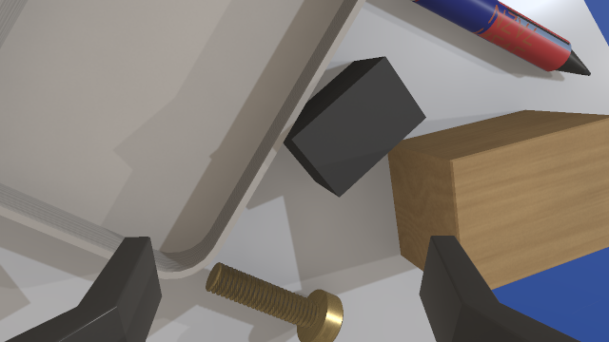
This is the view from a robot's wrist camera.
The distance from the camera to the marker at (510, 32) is 17.6 cm.
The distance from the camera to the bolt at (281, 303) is 16.6 cm.
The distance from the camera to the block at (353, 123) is 14.8 cm.
